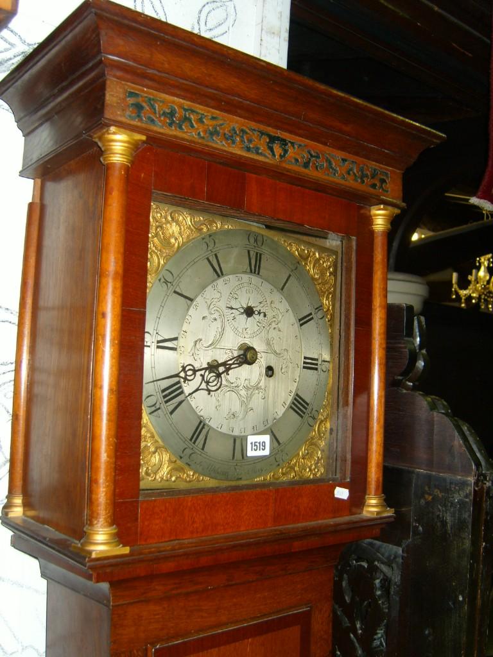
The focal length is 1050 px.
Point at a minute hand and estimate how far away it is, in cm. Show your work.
Location: (212, 371)
Opposite edges: (146, 383), (256, 357)
Size in pixels = sqrt((256 - 146)^2 + (383 - 357)^2) = 113 px
Physical size ≈ 13.3 cm
Depth = focal length * physical size / size in pixels = 1050 * 13.3 / 113 = 123.6 cm
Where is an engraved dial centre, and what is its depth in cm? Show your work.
Location: (250, 335)
Opposite edges: (238, 274), (248, 434)
Size in pixels = sqrt((248 - 238)^2 + (434 - 274)^2) = 160 px
Physical size ≈ 19.3 cm
Depth = focal length * physical size / size in pixels = 1050 * 19.3 / 160 = 126.7 cm
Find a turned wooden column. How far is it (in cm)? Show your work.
Location: (107, 344)
Opposite edges: (97, 550), (117, 130)
Size in pixels = sqrt((117 - 97)^2 + (550 - 130)^2) = 420 px
Physical size ≈ 45.1 cm
Depth = focal length * physical size / size in pixels = 1050 * 45.1 / 420 = 112.8 cm
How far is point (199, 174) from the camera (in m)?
1.209
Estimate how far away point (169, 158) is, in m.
1.187
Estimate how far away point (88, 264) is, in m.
1.166
